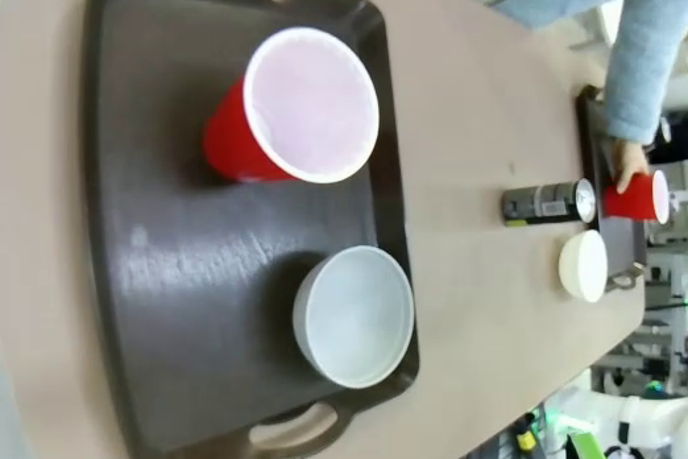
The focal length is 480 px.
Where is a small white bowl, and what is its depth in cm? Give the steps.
Position in the image: (583, 264)
Edges: (583, 232), (583, 298)
Size in pixels = 298 - 232 = 66 px
Actual size ~ 11.1 cm
Depth = focal length * actual size / size in pixels = 480 * 11.1 / 66 = 80.7 cm
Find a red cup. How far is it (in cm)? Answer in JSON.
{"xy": [645, 202], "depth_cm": 83.7}
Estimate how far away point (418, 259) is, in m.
0.528
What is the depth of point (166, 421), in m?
0.317
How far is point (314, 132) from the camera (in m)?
0.329
